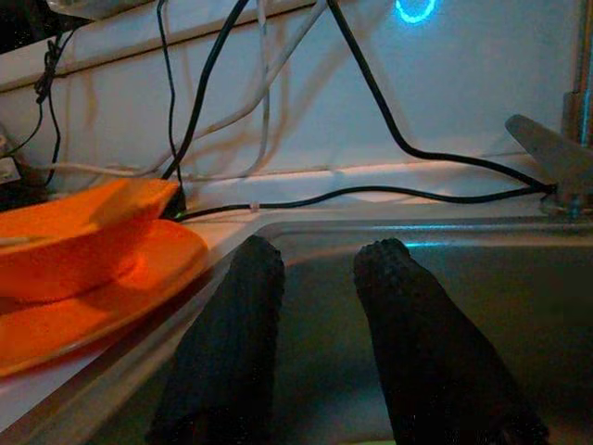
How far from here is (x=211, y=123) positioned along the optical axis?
42.8 centimetres

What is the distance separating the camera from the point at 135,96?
1.494ft

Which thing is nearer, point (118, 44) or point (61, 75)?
point (118, 44)

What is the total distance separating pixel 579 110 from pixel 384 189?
165 millimetres

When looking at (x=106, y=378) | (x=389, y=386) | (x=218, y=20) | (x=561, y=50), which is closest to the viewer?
(x=389, y=386)

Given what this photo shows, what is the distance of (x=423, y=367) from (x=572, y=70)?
0.328m

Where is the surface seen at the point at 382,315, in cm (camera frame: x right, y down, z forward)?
(2.0, 2.2, 8.4)

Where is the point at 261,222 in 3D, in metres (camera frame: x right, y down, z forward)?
(-0.035, 0.006, 0.384)

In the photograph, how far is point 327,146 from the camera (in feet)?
1.303

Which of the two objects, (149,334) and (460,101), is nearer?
(149,334)

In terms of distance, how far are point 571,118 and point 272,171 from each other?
11.10 inches

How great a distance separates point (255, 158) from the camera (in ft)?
1.424

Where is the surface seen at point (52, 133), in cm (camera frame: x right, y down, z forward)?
(-35.6, -12.2, 53.8)

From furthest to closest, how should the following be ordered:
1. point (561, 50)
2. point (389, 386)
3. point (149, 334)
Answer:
point (561, 50)
point (149, 334)
point (389, 386)

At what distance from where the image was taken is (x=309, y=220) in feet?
1.208

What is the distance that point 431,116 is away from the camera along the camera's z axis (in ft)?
1.114

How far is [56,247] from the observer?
22.3 cm

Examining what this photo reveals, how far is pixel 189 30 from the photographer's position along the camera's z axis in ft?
1.262

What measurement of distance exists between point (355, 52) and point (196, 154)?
25.4 centimetres

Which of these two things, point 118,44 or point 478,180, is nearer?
point 478,180

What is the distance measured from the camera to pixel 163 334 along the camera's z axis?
0.222m

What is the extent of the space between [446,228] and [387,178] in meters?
0.099

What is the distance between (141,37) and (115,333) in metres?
0.331
